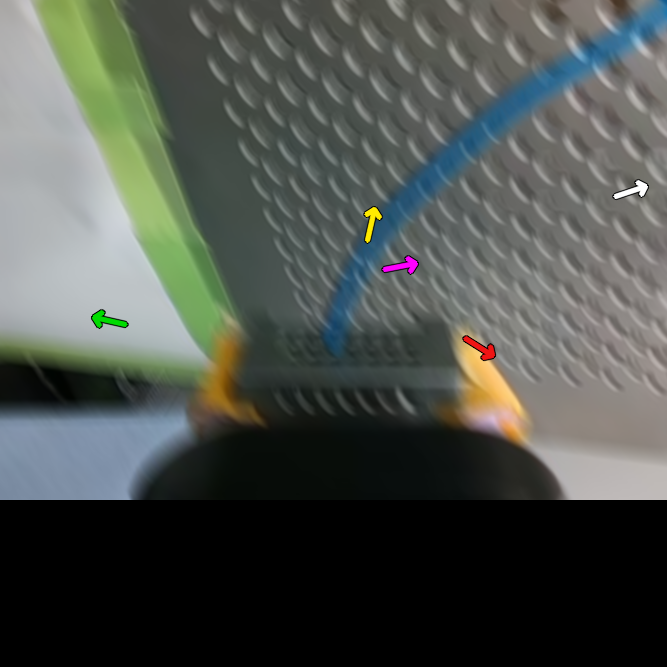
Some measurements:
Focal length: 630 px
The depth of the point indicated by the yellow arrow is 29.3 centimeters.
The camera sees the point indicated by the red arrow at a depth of 33.7 centimeters.
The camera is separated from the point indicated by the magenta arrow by 30.9 centimeters.
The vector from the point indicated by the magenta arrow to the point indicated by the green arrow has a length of 25.3 centimeters.
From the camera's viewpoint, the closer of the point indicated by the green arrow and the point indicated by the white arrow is the point indicated by the white arrow.
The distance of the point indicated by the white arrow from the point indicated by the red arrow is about 12.9 centimeters.
